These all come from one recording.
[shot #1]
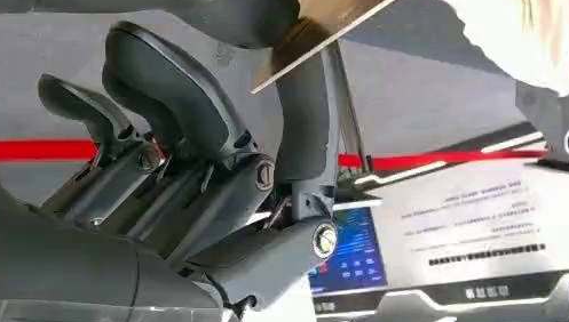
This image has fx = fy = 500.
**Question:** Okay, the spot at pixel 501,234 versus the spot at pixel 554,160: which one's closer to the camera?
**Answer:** The spot at pixel 554,160

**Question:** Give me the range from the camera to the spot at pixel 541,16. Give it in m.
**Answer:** 0.59 meters

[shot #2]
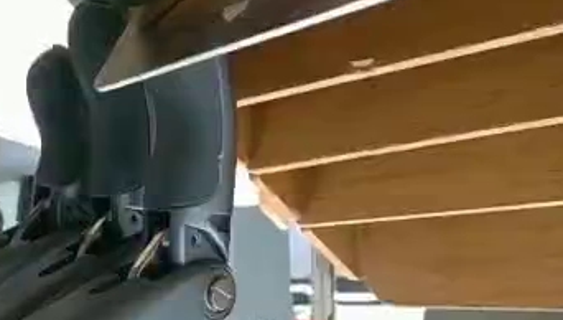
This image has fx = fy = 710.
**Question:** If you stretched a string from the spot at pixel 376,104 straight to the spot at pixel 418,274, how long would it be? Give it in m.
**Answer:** 0.06 meters

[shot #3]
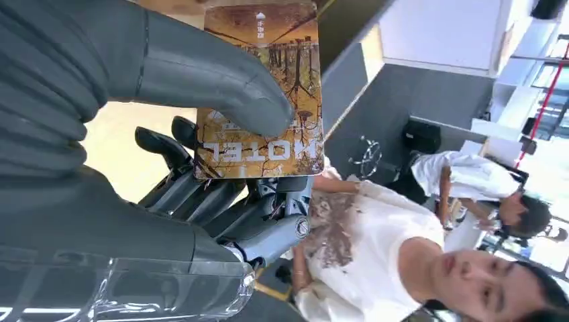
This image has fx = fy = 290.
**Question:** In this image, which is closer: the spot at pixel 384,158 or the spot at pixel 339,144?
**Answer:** The spot at pixel 339,144

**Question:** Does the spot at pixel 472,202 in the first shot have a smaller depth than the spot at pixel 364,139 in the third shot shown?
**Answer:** No

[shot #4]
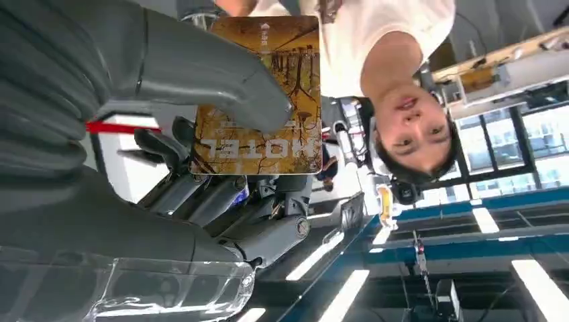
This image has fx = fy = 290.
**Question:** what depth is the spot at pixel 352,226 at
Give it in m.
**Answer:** 5.05 meters

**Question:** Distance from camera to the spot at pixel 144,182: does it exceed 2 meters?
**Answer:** Yes

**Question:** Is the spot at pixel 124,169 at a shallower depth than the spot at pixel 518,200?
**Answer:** Yes

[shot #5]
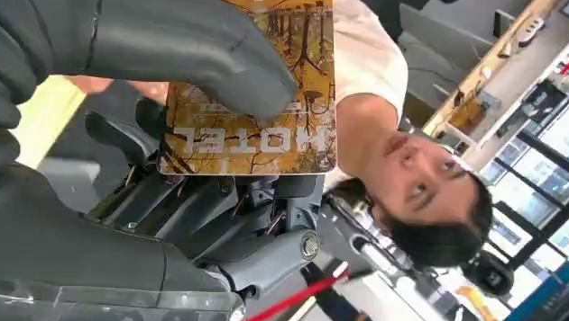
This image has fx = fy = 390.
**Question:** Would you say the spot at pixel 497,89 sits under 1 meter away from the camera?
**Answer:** No

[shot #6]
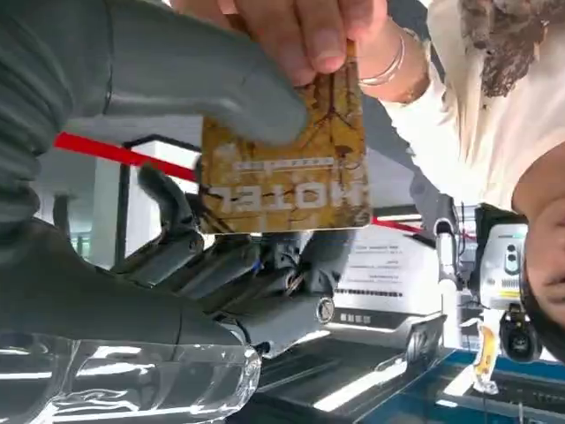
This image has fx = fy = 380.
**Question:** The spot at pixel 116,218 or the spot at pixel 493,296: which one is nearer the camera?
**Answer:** The spot at pixel 493,296

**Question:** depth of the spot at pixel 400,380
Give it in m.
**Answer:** 4.39 meters

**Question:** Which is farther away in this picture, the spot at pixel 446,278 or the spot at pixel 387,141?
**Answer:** The spot at pixel 387,141

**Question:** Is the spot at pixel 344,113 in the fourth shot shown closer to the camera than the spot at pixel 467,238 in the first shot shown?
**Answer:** Yes

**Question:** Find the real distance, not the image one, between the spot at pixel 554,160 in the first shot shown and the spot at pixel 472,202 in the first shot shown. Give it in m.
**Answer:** 4.44 meters

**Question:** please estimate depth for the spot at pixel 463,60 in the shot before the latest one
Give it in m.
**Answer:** 2.42 meters

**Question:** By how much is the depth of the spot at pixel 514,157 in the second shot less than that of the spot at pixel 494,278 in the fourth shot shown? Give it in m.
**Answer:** 2.82 meters

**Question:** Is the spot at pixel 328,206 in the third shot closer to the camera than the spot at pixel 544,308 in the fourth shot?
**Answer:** Yes

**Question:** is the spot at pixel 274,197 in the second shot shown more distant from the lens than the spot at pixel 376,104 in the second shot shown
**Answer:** Yes

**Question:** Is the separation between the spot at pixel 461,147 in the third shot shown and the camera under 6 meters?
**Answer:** Yes

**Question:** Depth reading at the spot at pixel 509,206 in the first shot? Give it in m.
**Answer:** 6.82 meters

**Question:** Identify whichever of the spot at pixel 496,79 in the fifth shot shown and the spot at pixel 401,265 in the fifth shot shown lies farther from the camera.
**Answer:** The spot at pixel 496,79 in the fifth shot shown

